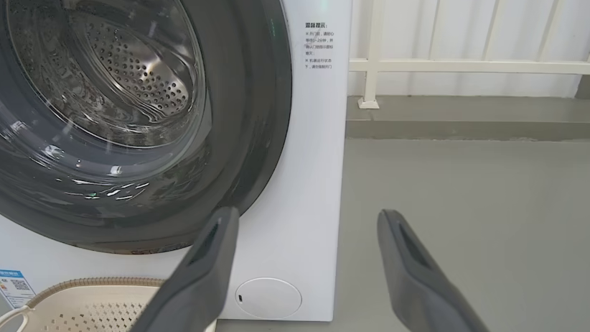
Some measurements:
> the camera and the spot at column 362, row 249 more than 200 cm apart?
nope
> what is the distance from camera to the spot at column 319, row 62 minus the distance to the spot at column 266, row 26
Answer in centimeters. Just the number.
5.5
> Checking: how far is the spot at column 543, row 132 from the spot at column 212, row 75 (centimeters)? Just the number.
122.4
